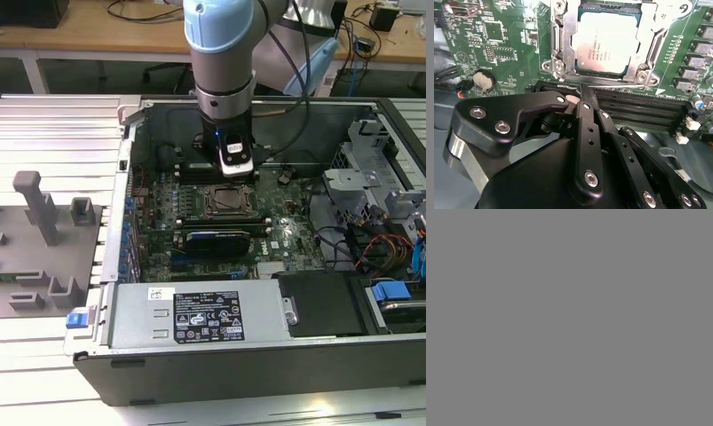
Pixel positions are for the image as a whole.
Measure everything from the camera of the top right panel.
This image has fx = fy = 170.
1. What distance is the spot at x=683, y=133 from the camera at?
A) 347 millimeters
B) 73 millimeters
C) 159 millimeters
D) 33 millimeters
C) 159 millimeters
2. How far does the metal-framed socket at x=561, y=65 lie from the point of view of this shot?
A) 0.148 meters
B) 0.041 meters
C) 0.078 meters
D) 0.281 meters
A) 0.148 meters
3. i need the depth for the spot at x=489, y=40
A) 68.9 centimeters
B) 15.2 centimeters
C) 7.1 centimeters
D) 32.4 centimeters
B) 15.2 centimeters
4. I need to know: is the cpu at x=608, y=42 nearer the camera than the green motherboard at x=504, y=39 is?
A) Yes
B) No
A) Yes
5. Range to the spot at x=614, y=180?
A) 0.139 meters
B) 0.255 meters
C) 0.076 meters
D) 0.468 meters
C) 0.076 meters
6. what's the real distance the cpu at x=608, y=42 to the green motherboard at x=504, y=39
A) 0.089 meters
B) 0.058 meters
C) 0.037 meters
A) 0.089 meters
